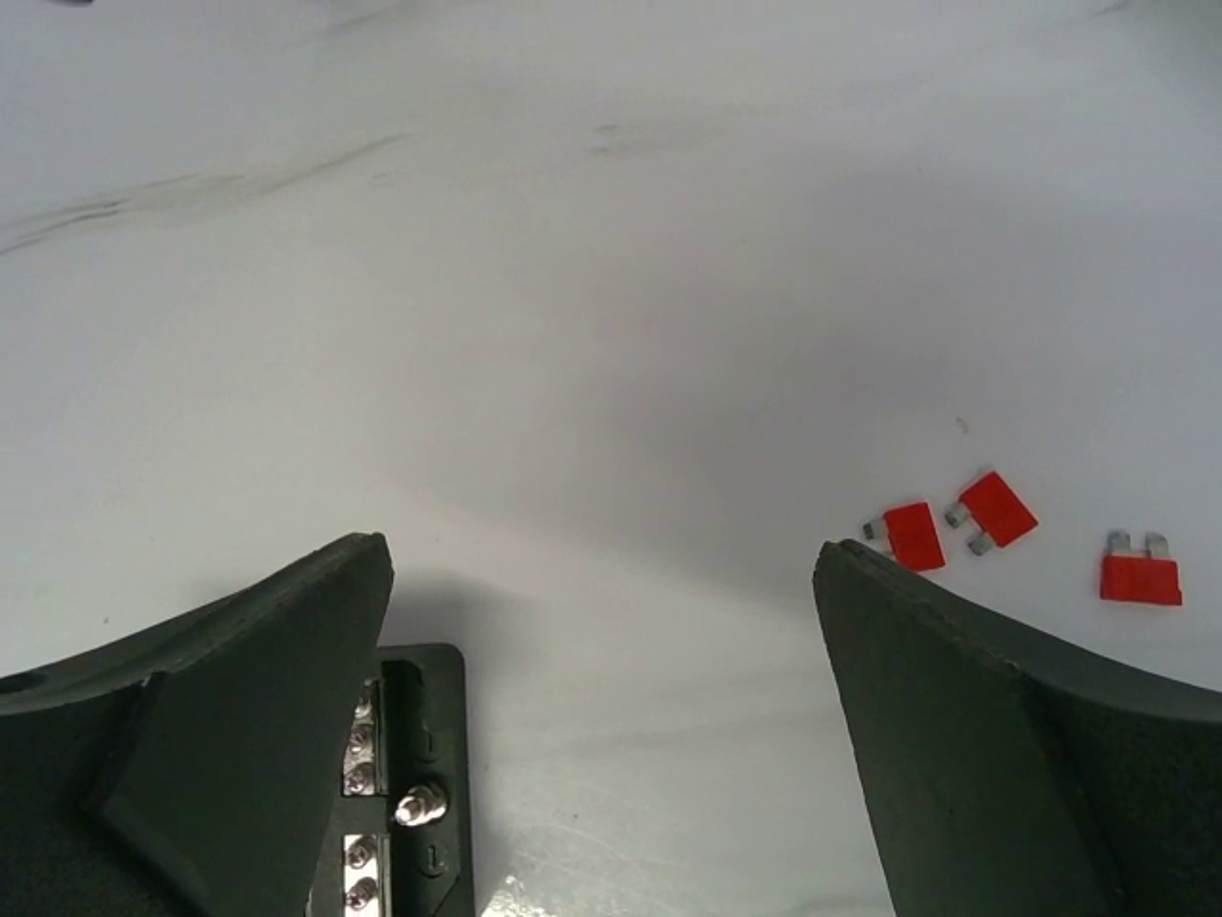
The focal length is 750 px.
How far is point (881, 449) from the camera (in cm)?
21.8
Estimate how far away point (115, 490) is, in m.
0.247
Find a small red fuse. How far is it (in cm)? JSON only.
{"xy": [1142, 577], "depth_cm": 20.3}
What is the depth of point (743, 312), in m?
0.229
